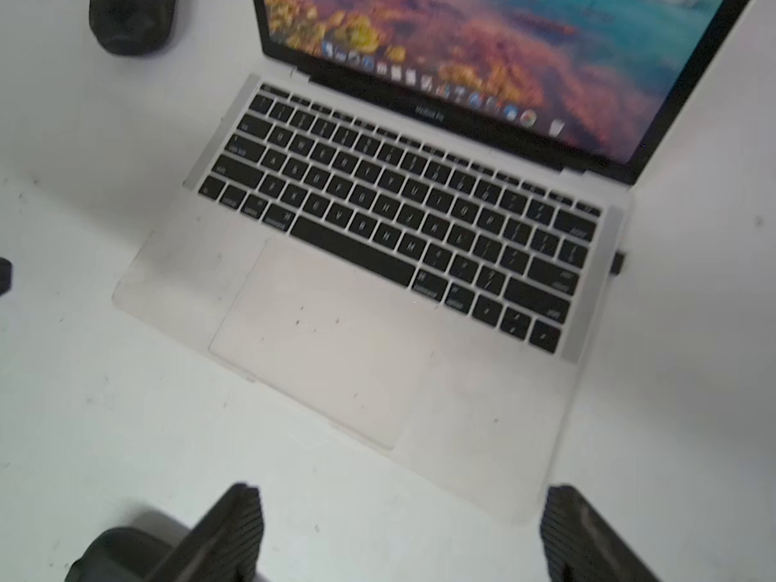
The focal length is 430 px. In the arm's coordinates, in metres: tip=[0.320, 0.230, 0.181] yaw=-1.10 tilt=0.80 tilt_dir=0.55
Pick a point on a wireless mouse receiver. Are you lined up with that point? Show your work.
Wireless mouse receiver: at (618, 263)
Where the gripper would land if lowered straight down: (420, 455)
Offset right in the picture ~ 0.133 m
Offset up in the picture ~ 0.111 m
Picture right, in the arm's axes = (cos(yaw), sin(yaw)) = (cos(-1.10), sin(-1.10)) = (0.454, -0.891)
Picture up, in the arm's axes = (-sin(yaw), cos(yaw)) = (0.891, 0.454)
Move = offset right * picture right + offset up * picture up = 0.133 * (0.454, -0.891) + 0.111 * (0.891, 0.454) = (0.159, -0.068) m
Goal = tip + move = (0.320, 0.230) + (0.159, -0.068) = (0.479, 0.162) m
Length of the move = sqrt(0.159**2 + (-0.068)**2) = 0.173 m
Lined up (within 0.02 m)? 0.173 >= 0.02, so no
